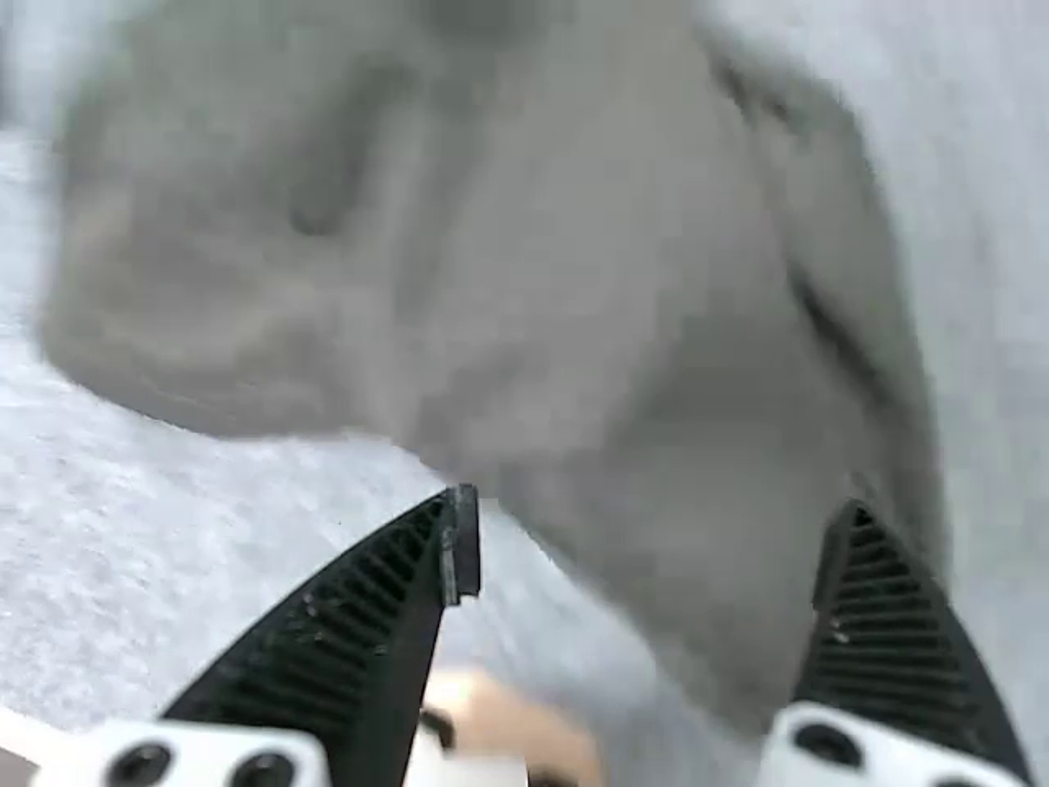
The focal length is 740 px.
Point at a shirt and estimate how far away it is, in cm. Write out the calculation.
Position in the image: (541, 297)
Endpoints: (112, 47), (938, 487)
Size in pixels = sqrt((938 - 112)**2 + (487 - 47)**2) = 936 px
Actual size ~ 29.7 cm
Distance = focal length * actual size / size in pixels = 740 * 29.7 / 936 = 23.5 cm
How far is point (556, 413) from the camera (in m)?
0.241
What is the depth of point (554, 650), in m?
0.261
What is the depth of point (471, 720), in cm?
26.6
